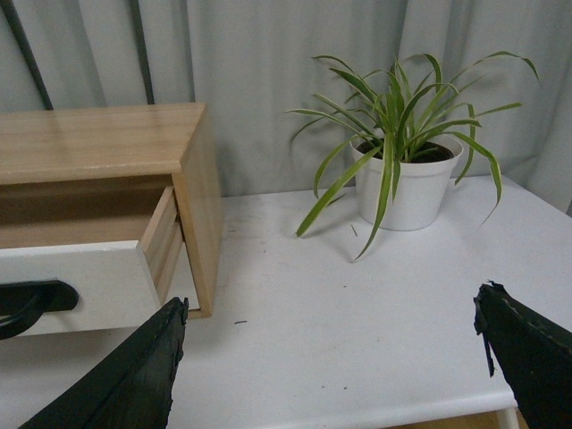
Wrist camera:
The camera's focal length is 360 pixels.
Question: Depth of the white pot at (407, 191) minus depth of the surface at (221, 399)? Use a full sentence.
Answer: From the camera, the white pot at (407, 191) is more distant than the surface at (221, 399) by 0.195 metres.

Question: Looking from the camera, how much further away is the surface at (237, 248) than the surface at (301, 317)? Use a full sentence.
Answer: From the viewpoint, the surface at (237, 248) is farther than the surface at (301, 317) by approximately 0.132 metres.

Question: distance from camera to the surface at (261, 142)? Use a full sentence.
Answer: Seen from the camera, the surface at (261, 142) lies at a depth of 0.678 metres.

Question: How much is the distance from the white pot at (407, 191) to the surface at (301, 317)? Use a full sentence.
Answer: The Euclidean distance from the white pot at (407, 191) to the surface at (301, 317) measures 0.261 metres.

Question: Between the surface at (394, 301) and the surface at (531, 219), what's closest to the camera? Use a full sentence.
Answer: In the comparison between the surface at (394, 301) and the surface at (531, 219), the closer to the camera is the surface at (394, 301).

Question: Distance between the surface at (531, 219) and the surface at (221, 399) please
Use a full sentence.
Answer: Between the surface at (531, 219) and the surface at (221, 399), the distance is 0.601 metres.

